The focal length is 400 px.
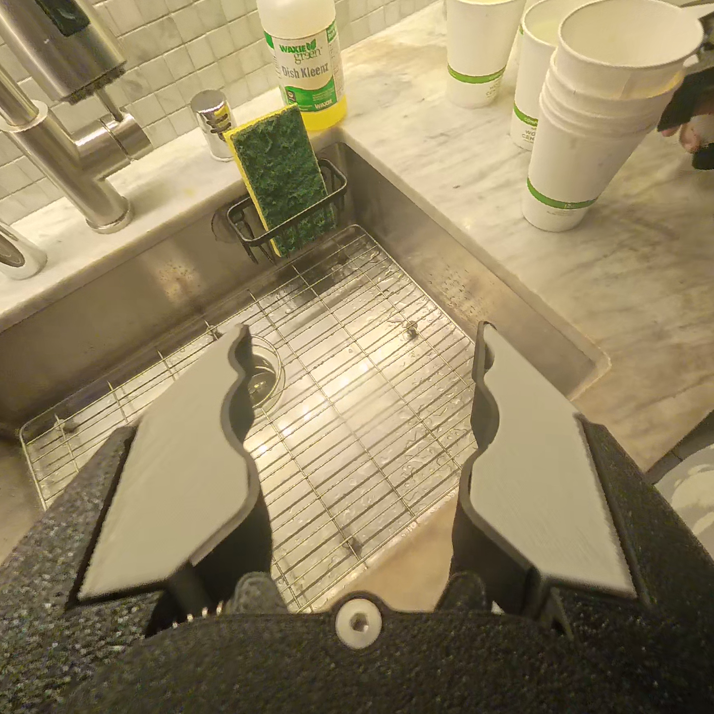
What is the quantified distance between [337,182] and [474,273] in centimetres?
22.9

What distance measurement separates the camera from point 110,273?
476 mm

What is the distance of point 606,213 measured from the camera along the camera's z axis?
406 millimetres

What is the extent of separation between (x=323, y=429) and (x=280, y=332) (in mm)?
164

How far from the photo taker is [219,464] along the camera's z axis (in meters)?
0.08

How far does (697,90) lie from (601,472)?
410mm

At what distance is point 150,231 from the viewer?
0.47 m

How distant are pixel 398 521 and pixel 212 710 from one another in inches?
17.58

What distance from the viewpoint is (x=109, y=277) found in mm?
477

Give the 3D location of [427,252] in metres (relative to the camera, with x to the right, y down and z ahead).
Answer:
(0.092, -0.133, 0.511)

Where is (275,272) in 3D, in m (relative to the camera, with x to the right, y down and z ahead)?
(-0.123, -0.129, 0.622)

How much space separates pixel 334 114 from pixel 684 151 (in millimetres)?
397

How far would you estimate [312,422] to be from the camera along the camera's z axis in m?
0.53

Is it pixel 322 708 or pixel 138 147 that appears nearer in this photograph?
pixel 322 708

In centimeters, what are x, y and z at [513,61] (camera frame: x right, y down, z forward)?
(20.6, -38.6, 52.6)

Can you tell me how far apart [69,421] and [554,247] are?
641mm

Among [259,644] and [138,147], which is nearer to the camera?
[259,644]

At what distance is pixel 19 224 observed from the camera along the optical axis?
489 millimetres

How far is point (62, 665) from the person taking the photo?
0.169 ft

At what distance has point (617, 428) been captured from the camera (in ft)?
1.02
